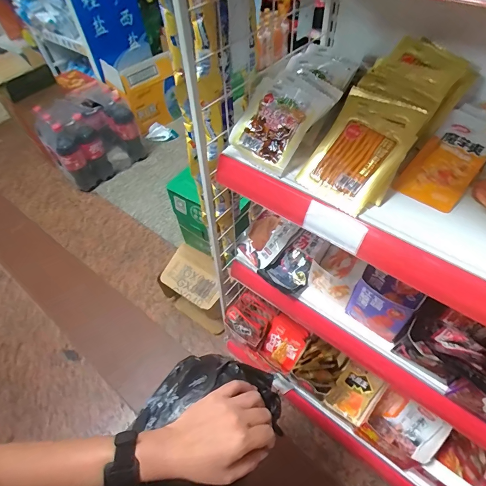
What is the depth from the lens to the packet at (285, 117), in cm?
43.9
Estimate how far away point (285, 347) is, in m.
0.748
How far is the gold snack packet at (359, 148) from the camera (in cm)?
39.3
